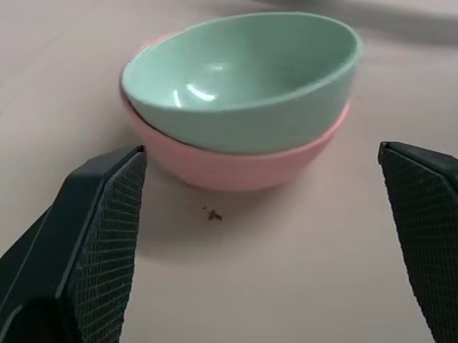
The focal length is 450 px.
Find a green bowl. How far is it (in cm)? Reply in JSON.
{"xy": [246, 84], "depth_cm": 31.1}
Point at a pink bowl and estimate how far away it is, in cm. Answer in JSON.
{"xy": [207, 169], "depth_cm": 23.1}
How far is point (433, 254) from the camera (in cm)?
7.9
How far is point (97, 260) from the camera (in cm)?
6.8
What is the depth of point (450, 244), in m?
0.072
